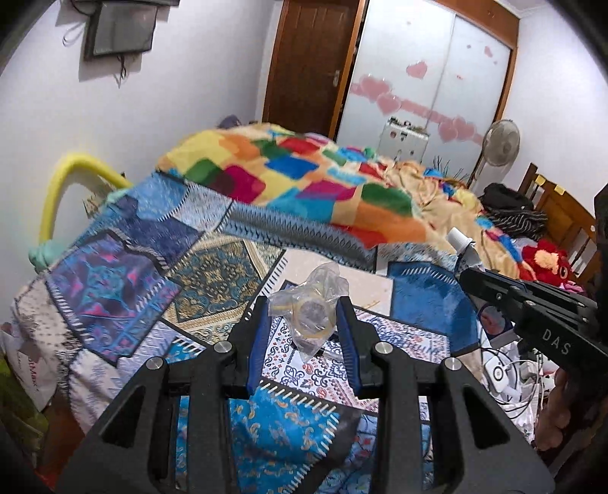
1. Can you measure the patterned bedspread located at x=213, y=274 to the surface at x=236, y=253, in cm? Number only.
6.6
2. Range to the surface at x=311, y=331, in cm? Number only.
11.9
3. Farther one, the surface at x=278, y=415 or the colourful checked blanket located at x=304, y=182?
colourful checked blanket located at x=304, y=182
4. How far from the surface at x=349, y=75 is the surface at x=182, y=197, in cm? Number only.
180.4
